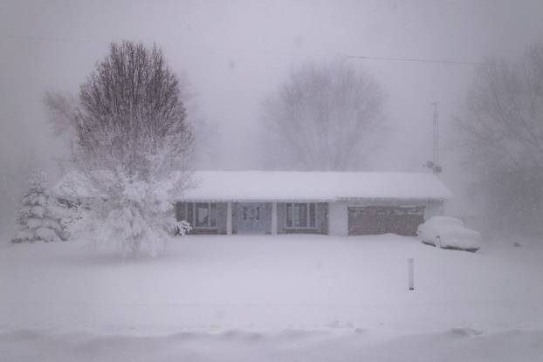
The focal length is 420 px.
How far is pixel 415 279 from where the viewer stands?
12539 millimetres

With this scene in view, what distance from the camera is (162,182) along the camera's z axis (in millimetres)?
16188

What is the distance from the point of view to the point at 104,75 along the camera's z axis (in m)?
17.5

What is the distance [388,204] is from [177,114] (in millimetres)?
14550

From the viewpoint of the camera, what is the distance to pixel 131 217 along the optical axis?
15.5m

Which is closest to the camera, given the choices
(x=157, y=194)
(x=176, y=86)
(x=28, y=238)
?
(x=157, y=194)

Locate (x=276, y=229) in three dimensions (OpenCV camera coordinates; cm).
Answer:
(30, 306, 2652)

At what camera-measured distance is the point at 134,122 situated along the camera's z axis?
657 inches

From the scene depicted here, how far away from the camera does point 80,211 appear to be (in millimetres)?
16016

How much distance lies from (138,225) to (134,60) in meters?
7.06

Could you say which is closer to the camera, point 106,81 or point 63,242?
point 106,81

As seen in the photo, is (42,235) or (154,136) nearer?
(154,136)

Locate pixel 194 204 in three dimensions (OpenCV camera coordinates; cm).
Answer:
(-480, 146, 2630)

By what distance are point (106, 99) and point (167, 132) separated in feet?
9.04

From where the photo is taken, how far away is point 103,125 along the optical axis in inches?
672

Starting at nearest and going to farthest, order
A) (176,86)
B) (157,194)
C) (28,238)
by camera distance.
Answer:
(157,194)
(176,86)
(28,238)

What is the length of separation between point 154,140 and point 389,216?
16013 millimetres

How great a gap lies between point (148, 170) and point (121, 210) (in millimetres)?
1856

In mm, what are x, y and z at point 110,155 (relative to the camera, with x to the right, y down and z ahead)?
(-6100, -959, 16031)

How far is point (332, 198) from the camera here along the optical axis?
25.5m

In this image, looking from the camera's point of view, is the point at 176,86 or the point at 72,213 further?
the point at 176,86

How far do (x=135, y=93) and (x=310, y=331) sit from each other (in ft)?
45.3

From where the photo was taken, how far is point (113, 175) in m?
16.2
